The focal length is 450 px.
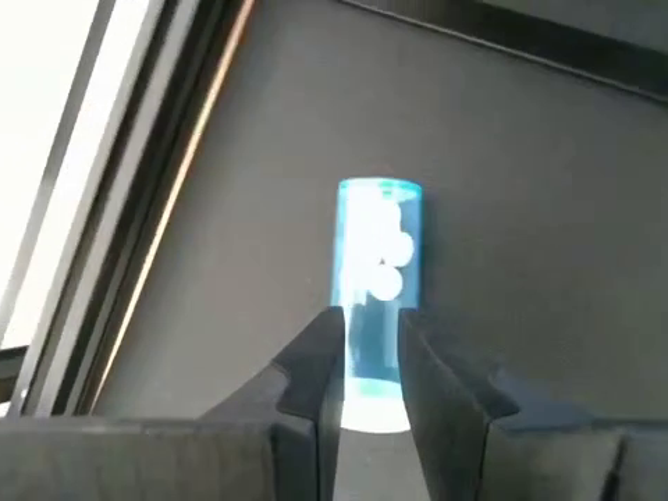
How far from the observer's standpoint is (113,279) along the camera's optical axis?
0.156 meters

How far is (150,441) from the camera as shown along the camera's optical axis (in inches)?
1.37

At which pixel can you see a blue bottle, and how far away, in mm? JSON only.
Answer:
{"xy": [376, 265], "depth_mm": 117}

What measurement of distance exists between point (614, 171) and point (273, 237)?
0.097m

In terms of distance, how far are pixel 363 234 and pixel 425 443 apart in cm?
5.3

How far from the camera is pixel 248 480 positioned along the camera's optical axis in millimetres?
36

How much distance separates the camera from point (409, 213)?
119 millimetres

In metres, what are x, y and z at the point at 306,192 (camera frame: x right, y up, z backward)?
(-0.009, 0.018, -0.142)

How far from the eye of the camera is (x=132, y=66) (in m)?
0.144

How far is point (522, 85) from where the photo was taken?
120 mm

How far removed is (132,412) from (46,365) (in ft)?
0.113

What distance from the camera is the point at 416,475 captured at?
0.417 ft

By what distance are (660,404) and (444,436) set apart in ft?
0.221

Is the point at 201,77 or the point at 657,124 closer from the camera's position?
the point at 657,124

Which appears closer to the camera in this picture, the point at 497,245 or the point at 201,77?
the point at 497,245

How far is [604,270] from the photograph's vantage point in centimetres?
11.2

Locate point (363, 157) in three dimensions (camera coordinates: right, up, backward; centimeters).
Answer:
(0.9, 2.8, -13.6)

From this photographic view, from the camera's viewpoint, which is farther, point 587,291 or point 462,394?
point 587,291
